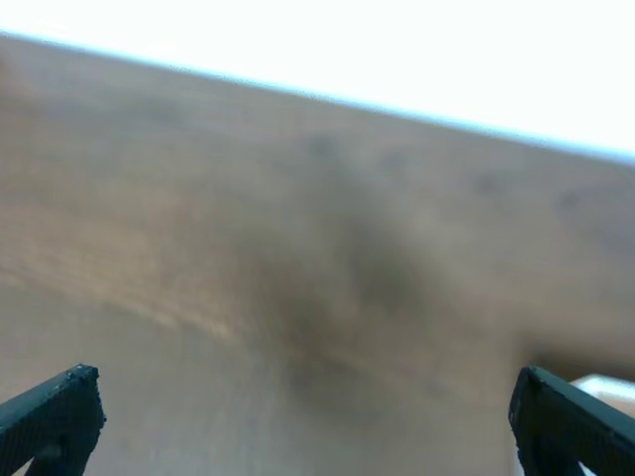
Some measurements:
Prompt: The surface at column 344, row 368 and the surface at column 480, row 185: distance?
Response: Approx. 0.27 metres.

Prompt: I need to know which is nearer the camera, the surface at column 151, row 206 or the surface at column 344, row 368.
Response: The surface at column 344, row 368.

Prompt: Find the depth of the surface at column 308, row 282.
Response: Approx. 0.42 metres.

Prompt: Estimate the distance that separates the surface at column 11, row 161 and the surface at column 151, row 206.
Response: Approx. 0.18 metres.

